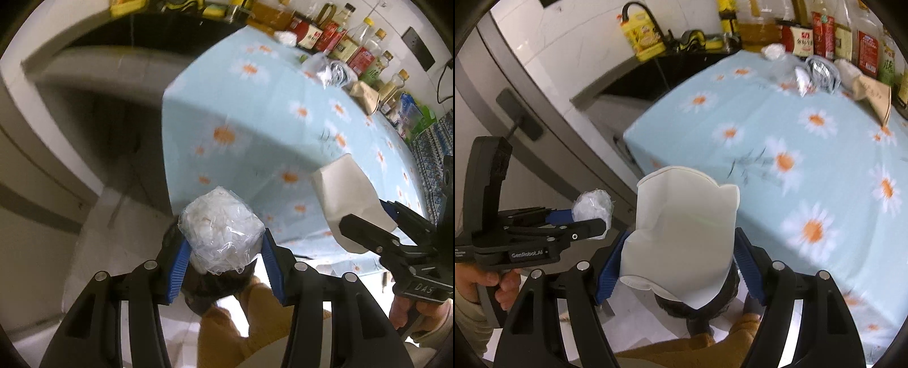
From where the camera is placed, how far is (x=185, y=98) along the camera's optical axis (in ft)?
0.57

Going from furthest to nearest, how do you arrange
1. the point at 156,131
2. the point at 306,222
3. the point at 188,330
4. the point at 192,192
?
1. the point at 188,330
2. the point at 192,192
3. the point at 306,222
4. the point at 156,131

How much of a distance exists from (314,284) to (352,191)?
0.320 feet

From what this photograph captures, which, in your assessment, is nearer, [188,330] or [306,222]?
[306,222]

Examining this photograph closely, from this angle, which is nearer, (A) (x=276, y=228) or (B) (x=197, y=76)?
(B) (x=197, y=76)

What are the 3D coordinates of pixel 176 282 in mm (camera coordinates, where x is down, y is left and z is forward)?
(48, 26, 79)

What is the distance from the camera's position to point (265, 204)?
331mm

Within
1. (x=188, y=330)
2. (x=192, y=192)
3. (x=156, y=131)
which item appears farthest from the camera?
(x=188, y=330)

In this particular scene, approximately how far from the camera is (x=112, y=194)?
87.4cm

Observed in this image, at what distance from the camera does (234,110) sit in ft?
0.60

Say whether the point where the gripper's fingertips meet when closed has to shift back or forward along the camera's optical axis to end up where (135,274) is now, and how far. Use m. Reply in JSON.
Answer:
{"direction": "back", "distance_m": 0.064}

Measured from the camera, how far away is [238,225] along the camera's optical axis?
106 millimetres

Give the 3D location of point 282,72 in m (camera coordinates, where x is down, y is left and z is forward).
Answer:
(-0.206, -0.097, 0.248)

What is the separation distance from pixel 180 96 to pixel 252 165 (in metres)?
0.13

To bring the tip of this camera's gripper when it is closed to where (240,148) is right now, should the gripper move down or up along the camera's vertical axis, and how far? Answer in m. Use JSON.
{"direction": "up", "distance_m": 0.085}

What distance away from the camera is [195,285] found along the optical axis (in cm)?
44.1

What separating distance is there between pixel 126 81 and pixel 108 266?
966mm

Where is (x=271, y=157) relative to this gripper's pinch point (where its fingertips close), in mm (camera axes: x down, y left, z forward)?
(-73, -54, 77)

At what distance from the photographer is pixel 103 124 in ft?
0.95

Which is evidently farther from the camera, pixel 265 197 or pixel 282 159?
pixel 265 197

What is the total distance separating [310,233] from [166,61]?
45.2cm

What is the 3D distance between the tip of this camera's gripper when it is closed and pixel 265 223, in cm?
31.0

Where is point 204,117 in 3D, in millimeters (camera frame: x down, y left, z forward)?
(-79, 25, 181)

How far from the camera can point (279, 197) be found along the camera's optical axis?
28.5cm

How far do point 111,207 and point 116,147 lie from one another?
2.105 ft

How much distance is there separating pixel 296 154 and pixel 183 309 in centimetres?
99.2

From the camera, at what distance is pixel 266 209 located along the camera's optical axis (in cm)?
34.9
